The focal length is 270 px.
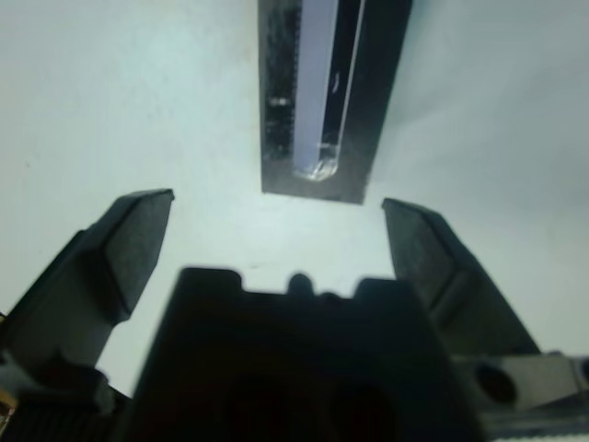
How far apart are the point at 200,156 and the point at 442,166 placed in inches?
5.51

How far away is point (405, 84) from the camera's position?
125 mm

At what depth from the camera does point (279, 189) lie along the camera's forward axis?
0.509 feet

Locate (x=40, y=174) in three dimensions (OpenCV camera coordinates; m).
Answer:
(-0.189, -0.038, 0.214)

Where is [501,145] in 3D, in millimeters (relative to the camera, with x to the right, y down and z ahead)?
(108, -37, 131)

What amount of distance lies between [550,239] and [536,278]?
33 millimetres

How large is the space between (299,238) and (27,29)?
0.669 ft

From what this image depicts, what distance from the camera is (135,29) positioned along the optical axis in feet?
0.444

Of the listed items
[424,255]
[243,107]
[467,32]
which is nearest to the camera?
[424,255]

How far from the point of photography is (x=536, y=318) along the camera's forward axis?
0.627 feet

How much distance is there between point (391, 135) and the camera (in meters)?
0.140

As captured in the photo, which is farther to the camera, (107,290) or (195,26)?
(195,26)

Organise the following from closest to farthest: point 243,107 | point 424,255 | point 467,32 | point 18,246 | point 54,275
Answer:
point 54,275, point 424,255, point 467,32, point 243,107, point 18,246

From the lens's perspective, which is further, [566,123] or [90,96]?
[90,96]

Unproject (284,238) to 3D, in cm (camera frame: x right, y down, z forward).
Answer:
(0.5, 1.1, 19.9)

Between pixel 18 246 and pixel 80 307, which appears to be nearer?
pixel 80 307

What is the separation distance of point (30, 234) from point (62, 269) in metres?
0.285

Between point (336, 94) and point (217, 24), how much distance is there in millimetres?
65

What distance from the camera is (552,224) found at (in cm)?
14.8

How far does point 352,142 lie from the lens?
0.130m

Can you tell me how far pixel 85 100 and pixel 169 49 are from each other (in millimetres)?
71

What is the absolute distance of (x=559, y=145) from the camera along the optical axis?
0.124 metres

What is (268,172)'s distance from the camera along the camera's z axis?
150 millimetres
